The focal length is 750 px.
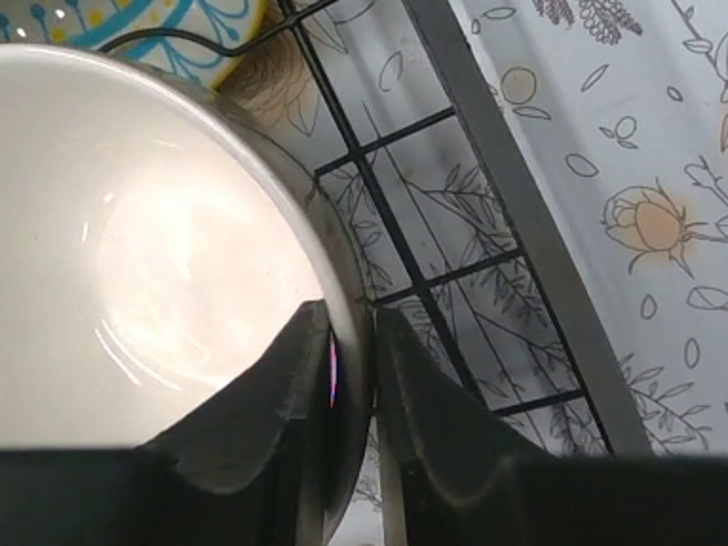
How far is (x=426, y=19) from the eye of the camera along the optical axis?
18.0cm

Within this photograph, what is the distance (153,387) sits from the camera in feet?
0.56

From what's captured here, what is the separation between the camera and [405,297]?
207mm

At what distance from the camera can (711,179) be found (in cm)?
17.8

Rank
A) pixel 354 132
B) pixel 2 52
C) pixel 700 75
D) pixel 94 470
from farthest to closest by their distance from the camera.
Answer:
pixel 354 132, pixel 700 75, pixel 2 52, pixel 94 470

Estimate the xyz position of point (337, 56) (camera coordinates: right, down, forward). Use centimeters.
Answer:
(-0.7, -5.9, 19.9)

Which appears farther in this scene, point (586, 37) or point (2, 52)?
point (586, 37)

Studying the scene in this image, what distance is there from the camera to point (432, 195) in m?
0.20

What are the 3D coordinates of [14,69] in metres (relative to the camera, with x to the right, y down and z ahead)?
(-0.058, -0.034, 0.121)

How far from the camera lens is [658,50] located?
0.577 feet

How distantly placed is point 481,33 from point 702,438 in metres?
0.12

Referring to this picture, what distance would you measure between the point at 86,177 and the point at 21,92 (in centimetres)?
2.9

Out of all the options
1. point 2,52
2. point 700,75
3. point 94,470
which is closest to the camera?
point 94,470

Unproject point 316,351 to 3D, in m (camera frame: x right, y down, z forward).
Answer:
(-0.007, 0.012, 0.117)

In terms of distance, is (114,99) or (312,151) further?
(312,151)

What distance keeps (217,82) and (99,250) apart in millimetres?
56

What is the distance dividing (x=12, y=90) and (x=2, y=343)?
6.3 cm

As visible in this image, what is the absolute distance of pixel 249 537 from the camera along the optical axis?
51 mm

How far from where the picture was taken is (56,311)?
167 millimetres

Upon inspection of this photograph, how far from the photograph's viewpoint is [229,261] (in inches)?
6.39

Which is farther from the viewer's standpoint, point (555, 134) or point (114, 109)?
point (555, 134)

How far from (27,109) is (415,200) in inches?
4.00

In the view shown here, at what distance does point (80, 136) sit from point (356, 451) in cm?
7.8
